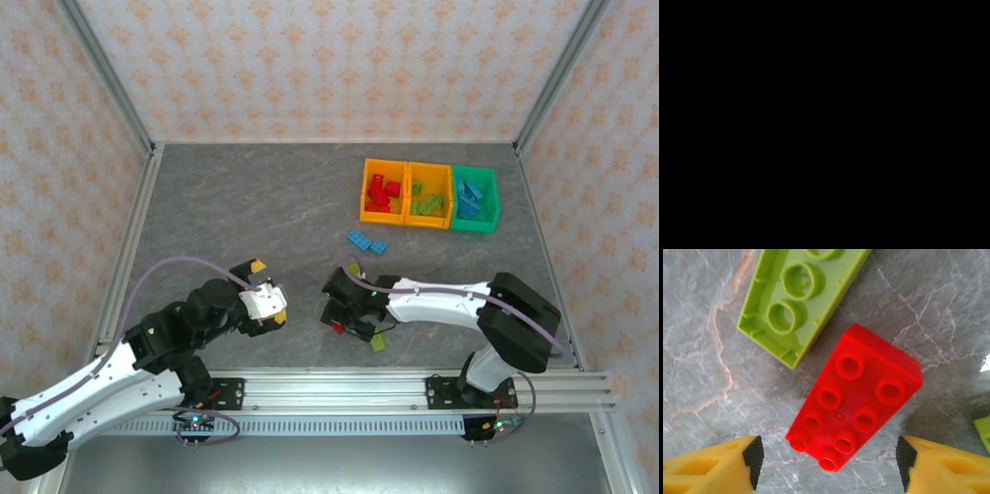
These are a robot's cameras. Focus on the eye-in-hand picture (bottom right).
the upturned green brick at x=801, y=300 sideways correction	left 0.011 meters
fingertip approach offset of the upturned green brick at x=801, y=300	0.010 meters
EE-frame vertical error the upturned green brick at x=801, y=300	up 0.063 meters
